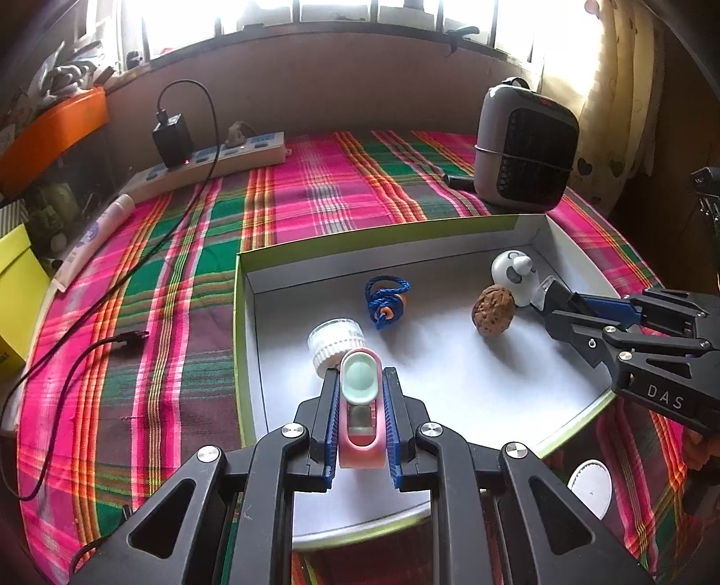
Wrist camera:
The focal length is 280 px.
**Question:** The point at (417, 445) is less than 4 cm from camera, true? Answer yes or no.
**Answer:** no

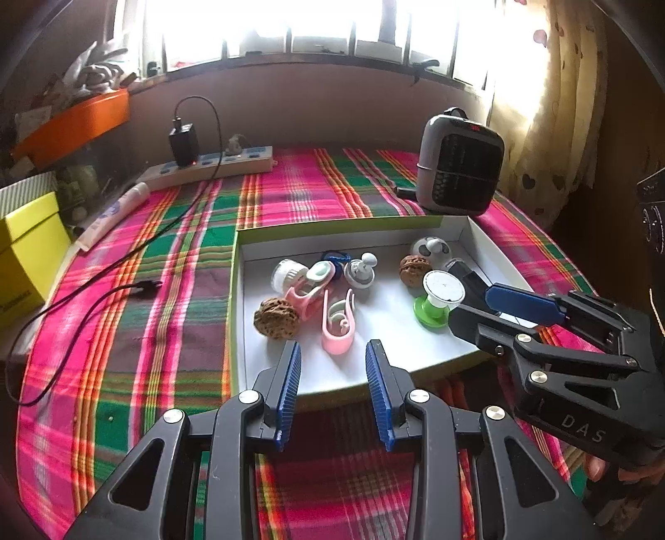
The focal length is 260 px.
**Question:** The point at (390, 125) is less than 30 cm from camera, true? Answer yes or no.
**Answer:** no

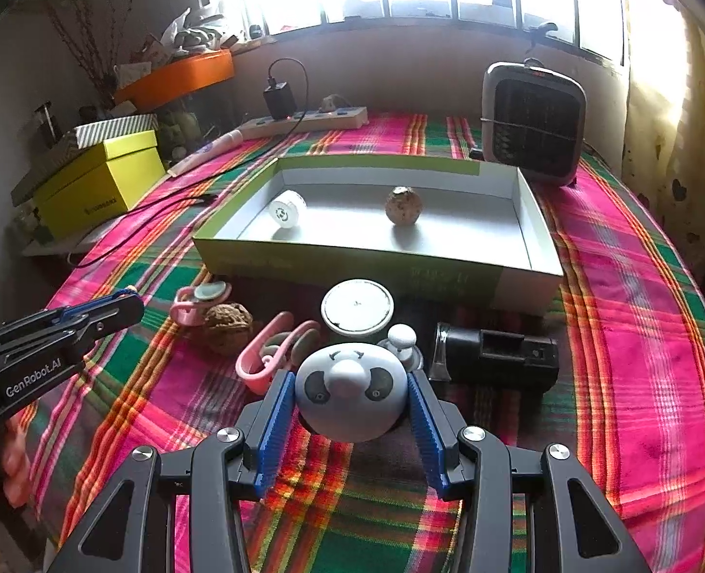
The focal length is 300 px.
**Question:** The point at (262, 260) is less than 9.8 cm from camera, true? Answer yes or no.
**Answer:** no

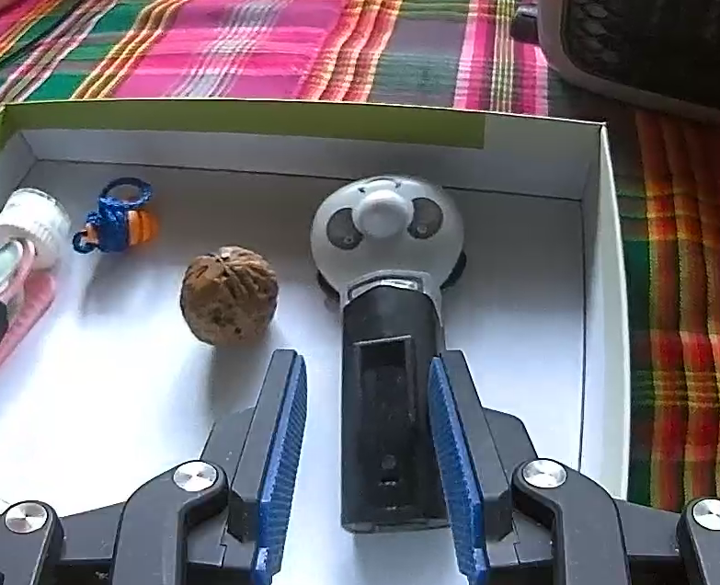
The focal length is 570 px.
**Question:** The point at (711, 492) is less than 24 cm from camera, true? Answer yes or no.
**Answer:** yes

